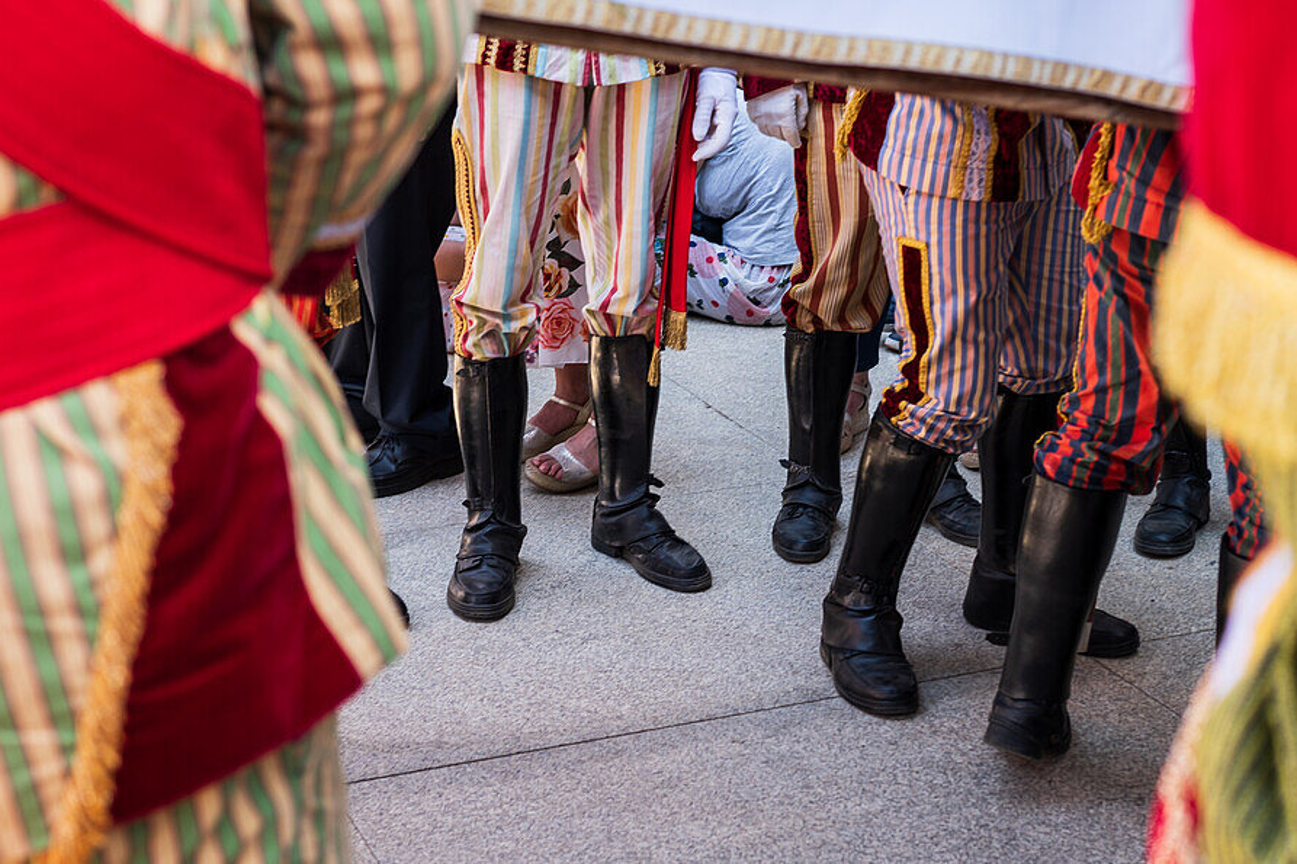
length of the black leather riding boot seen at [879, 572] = 40 cm.
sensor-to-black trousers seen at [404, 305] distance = 401 cm.
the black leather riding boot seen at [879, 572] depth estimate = 313 cm.
